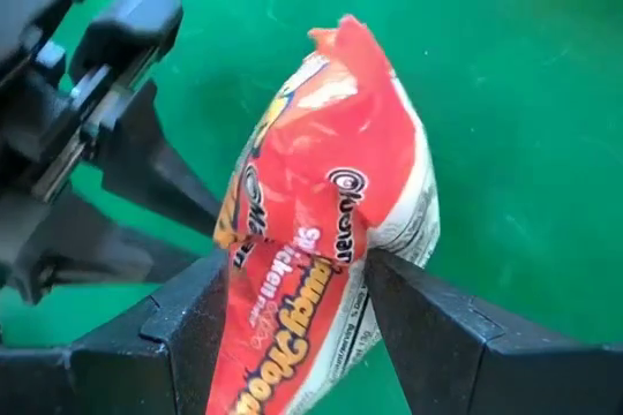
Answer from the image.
Side offset from my fingertips to the red Maruchan packet located at (332, 194) in inches? Tell me briefly. -> Roughly 0.2 inches right.
If I'm looking through this camera, how far away is the red Maruchan packet located at (332, 194) in inches? Tell me briefly. -> Roughly 3.7 inches from the viewpoint.
